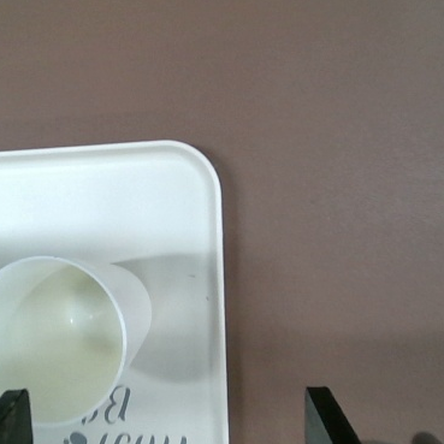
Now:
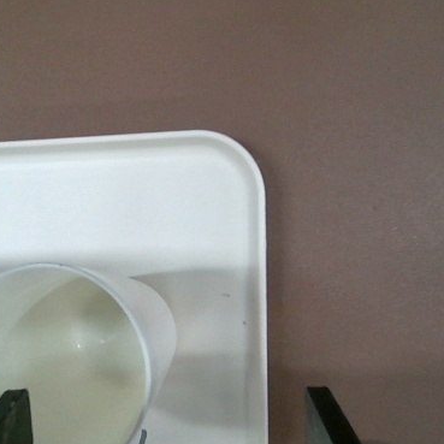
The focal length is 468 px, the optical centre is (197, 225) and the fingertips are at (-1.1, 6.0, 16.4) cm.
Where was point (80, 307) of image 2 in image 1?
[72, 288]
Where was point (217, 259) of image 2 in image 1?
[183, 246]
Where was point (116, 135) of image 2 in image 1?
[97, 145]
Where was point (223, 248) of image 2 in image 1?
[188, 237]
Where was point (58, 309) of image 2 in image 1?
[53, 292]
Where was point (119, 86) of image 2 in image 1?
[99, 101]
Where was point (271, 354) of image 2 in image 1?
[228, 324]
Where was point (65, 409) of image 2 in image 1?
[61, 372]
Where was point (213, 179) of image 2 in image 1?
[179, 181]
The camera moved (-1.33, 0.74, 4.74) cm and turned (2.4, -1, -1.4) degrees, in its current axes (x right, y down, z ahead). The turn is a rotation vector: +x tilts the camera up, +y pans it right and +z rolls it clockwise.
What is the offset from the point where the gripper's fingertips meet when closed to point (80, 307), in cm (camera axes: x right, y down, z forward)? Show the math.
In image 1: (72, 288)
Lens distortion: small
Corrected for the turn = (72, 288) rotated by (-2.4, 1, 1.4) degrees = (78, 305)
Parallax in x = 78 - 80 = -2 px, too small to triangulate
Depth ≈ 23.3 cm
Right of the camera = (x - centre x) * depth / focal length = (80 - 197) * 23.3 / 468 = -5.8 cm
Down from the camera = (y - centre y) * depth / focal length = (307 - 225) * 23.3 / 468 = 4.1 cm
Offset = (right, down, depth) - fingertips = (-5.8, 4.1, 23.3) - (-1.1, 6.0, 16.4) = (-4.7, -1.9, 6.9) cm
Would closing now pinch that exact spot? no
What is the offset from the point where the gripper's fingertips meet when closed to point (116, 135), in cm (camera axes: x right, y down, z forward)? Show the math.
In image 1: (97, 145)
Lens distortion: small
Corrected for the turn = (97, 145) rotated by (-2.4, 1, 1.4) degrees = (108, 163)
Parallax in y = 163 - 135 = 28 px
Pixels from centre = 163 - 225 = -62 px
Depth = (focal length * move down - pixels from centre * move ahead) / parallax = (468 * 0.74 - (-62) * 4.74) / 28 = (346.32 - (-293.88)) / 28 = 640.2 / 28 = 22.9 cm
Right of the camera = (x - centre x) * depth / focal length = (116 - 197) * 22.9 / 468 = -4.0 cm
Down from the camera = (y - centre y) * depth / focal length = (135 - 225) * 22.9 / 468 = -4.4 cm
Offset = (right, down, depth) - fingertips = (-4.0, -4.4, 22.9) - (-1.1, 6.0, 16.4) = (-2.9, -10.4, 6.5) cm
Would closing now pinch that exact spot? no
